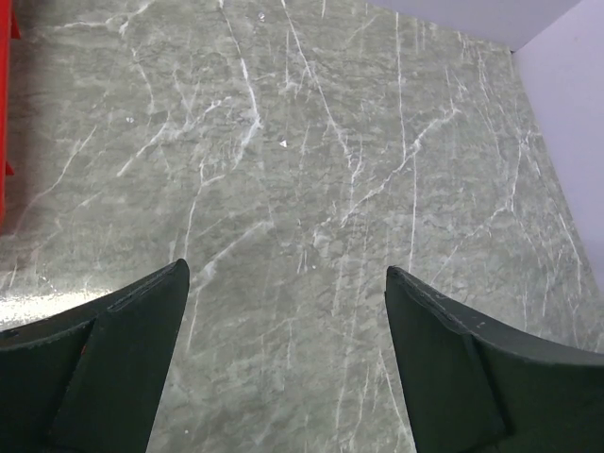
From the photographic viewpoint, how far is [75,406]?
7.7 cm

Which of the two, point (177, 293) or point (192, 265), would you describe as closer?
point (177, 293)

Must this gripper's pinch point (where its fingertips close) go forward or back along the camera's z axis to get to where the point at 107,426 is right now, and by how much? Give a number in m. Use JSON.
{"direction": "back", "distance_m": 0.060}

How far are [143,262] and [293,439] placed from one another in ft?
0.746

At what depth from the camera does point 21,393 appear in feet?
0.203

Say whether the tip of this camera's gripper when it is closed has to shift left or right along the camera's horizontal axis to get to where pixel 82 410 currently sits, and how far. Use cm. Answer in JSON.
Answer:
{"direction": "left", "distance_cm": 4.1}

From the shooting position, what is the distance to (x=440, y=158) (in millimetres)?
590

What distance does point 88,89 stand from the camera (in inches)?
14.90

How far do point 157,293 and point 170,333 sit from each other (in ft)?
0.071

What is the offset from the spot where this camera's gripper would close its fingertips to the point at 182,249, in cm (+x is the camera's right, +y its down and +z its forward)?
(-11.3, 0.3, 22.3)

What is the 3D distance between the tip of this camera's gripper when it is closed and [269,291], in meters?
0.256

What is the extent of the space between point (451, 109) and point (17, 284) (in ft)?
2.154

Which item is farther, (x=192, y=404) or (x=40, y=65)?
(x=40, y=65)

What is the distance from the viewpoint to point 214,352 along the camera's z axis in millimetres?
356

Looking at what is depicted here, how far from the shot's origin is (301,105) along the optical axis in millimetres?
497

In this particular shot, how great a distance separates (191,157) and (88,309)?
13.12 inches

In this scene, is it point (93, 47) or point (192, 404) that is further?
point (93, 47)

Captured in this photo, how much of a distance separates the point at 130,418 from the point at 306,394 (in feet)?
1.017

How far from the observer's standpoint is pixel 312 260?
434 mm

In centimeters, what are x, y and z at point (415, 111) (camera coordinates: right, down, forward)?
(18.7, -19.1, 59.9)

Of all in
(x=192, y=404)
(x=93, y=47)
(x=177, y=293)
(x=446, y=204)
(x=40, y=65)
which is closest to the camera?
(x=177, y=293)

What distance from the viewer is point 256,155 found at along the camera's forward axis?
17.44 inches

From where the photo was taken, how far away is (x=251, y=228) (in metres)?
0.412

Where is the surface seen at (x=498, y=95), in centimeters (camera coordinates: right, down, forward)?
(39.4, -26.5, 72.8)

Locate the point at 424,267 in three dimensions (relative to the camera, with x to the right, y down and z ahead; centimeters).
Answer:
(16.9, 5.3, 50.6)

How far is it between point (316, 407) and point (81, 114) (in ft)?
1.258

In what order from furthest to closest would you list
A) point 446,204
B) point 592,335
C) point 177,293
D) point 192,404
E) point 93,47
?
point 592,335
point 446,204
point 93,47
point 192,404
point 177,293
